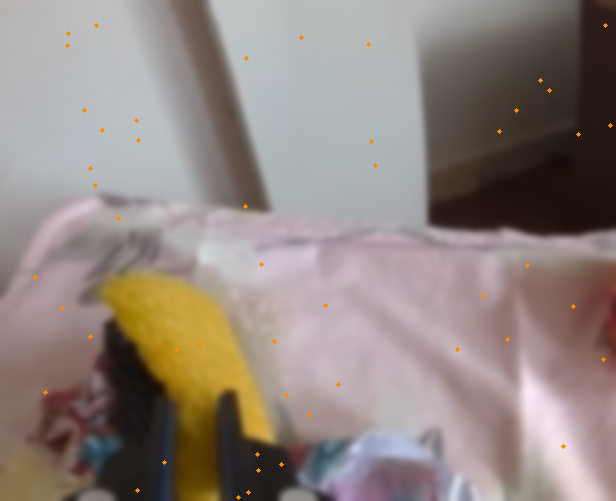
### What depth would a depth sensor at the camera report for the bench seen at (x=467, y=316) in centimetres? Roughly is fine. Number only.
26

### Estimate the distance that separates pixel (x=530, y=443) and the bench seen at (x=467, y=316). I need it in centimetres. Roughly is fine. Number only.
8

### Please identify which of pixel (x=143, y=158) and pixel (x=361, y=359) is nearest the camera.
pixel (x=361, y=359)

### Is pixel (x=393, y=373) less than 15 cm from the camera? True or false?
false

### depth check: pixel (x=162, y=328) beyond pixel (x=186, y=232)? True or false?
false

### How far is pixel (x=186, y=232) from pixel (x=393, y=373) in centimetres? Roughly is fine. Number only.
18

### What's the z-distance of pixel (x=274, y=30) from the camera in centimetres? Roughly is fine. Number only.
57

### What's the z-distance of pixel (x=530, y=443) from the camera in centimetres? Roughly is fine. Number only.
20

